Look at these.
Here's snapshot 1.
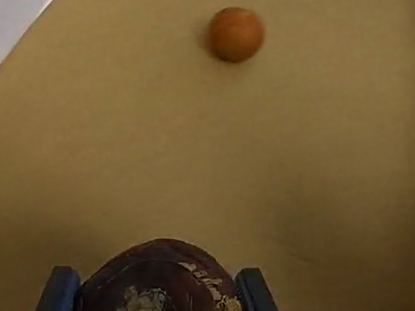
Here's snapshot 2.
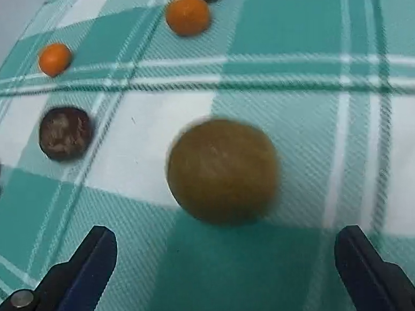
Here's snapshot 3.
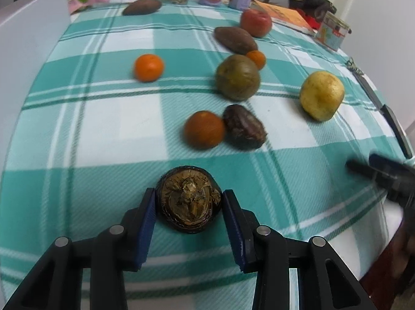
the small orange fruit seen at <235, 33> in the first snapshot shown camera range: 24.5 cm
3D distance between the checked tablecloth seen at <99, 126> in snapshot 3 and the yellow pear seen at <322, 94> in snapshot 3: 23.0 cm
